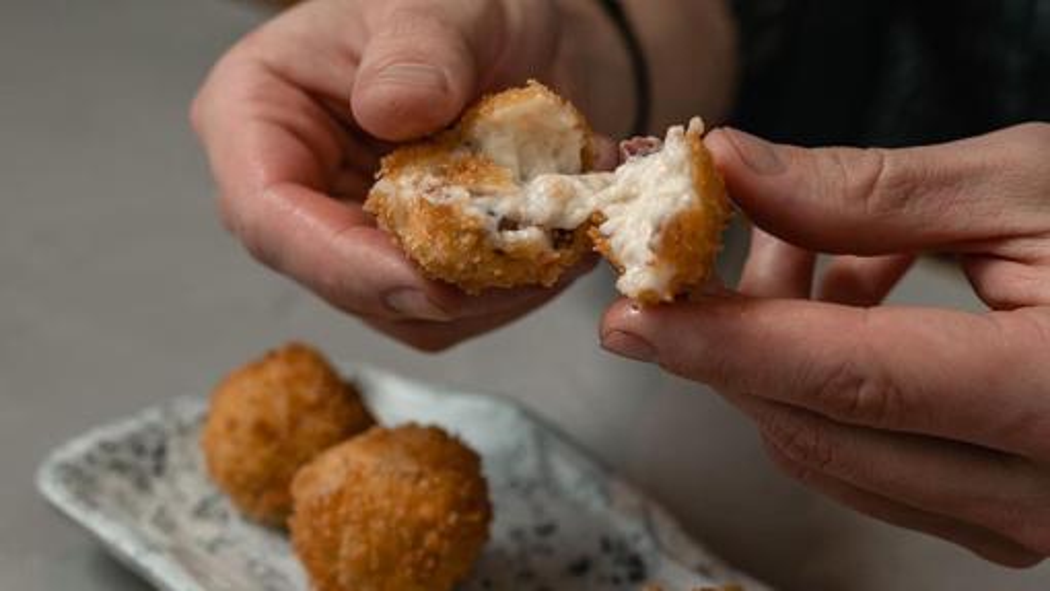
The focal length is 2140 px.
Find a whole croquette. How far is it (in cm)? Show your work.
Pixel: (276, 427)
Edges: (227, 493), (326, 361)
Size in pixels = √((326 − 227)² + (493 − 361)²) = 165 px
Physical size ≈ 4.1 cm
Distance = focal length × physical size / size in pixels = 2140 × 4.1 / 165 = 53.2 cm
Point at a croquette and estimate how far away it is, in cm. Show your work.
Pixel: (550, 202)
Edges: (373, 186), (727, 215)
Size in pixels = √((727 − 373)² + (215 − 186)²) = 355 px
Physical size ≈ 7.1 cm
Distance = focal length × physical size / size in pixels = 2140 × 7.1 / 355 = 42.8 cm
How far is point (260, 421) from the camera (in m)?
0.531
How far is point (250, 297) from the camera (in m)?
0.655
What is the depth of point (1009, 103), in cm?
64.0
